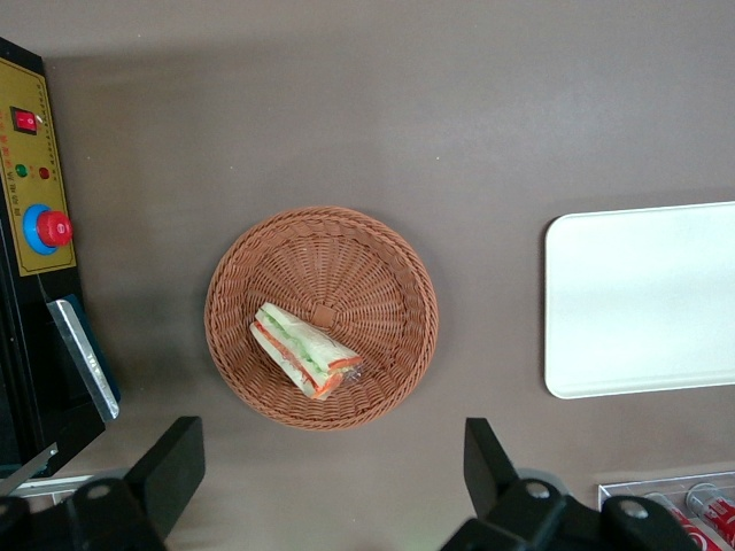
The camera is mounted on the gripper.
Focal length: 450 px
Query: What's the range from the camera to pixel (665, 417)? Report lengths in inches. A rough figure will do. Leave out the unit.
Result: 26
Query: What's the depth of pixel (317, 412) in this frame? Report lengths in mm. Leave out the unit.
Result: 600
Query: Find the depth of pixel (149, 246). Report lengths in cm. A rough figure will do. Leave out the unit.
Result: 59
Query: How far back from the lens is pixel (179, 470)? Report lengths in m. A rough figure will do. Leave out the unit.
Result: 0.13
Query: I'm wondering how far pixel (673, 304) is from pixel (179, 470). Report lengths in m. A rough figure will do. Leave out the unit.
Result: 0.69
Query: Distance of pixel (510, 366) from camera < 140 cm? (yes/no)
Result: Yes.
